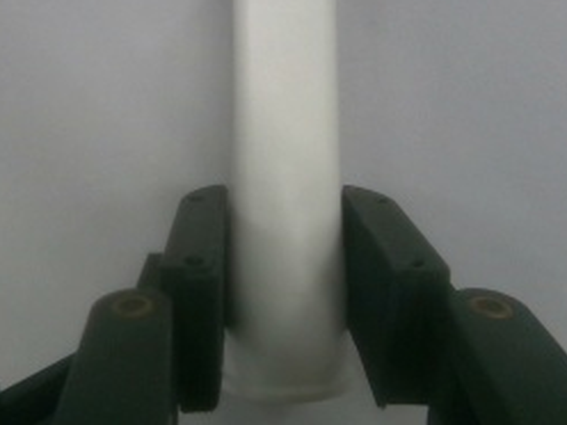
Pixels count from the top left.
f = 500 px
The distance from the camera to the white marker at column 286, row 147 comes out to 7.5cm.
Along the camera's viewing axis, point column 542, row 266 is 12.0cm out.
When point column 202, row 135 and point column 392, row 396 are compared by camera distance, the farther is point column 202, row 135.
